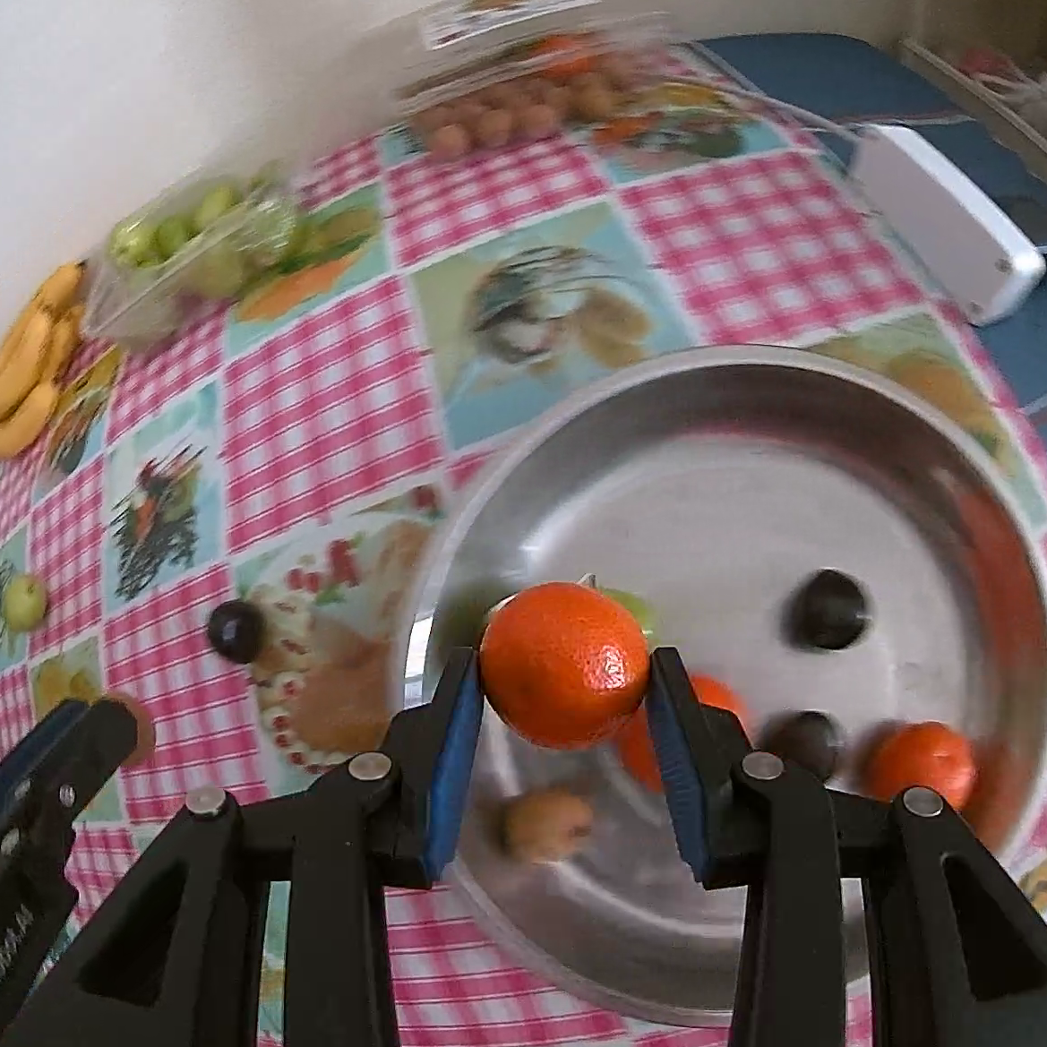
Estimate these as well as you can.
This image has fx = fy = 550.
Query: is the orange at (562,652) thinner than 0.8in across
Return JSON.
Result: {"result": false}
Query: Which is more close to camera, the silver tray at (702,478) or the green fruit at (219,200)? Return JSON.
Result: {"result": "silver tray"}
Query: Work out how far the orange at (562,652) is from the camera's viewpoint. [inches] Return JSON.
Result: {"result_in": 4.1}
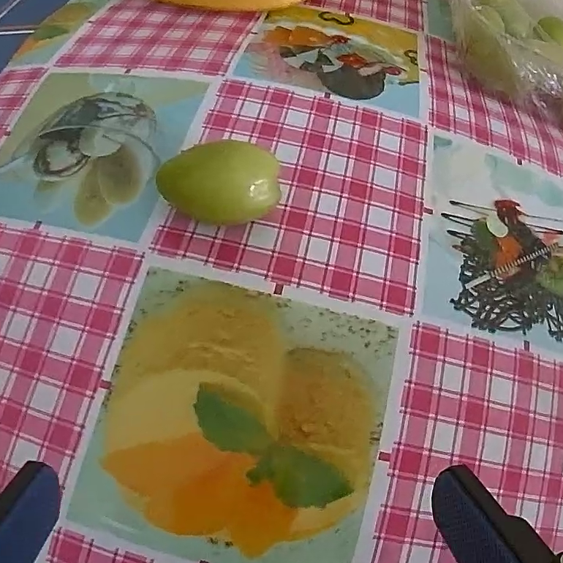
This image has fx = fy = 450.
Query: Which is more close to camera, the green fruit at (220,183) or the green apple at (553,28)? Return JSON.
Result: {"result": "green fruit"}
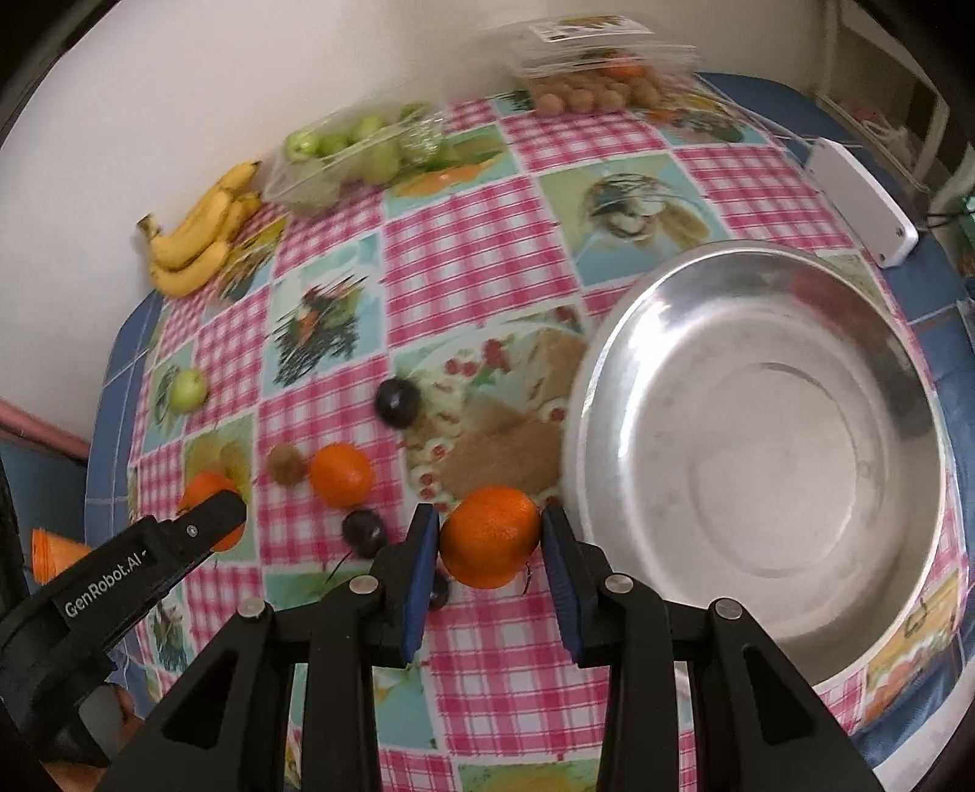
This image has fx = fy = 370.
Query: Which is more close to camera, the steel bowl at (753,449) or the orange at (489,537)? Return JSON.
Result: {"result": "orange"}
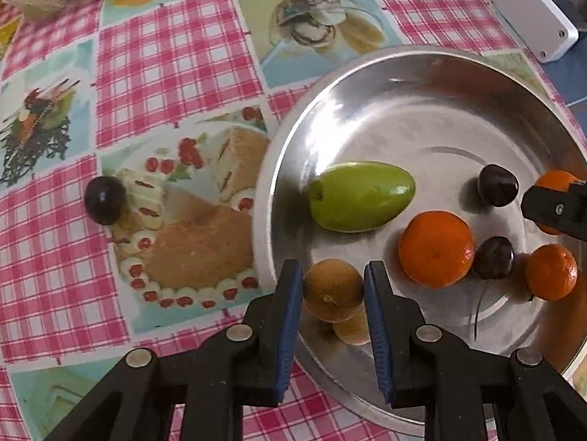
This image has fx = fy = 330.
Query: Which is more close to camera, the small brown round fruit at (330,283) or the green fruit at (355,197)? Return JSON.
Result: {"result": "small brown round fruit"}
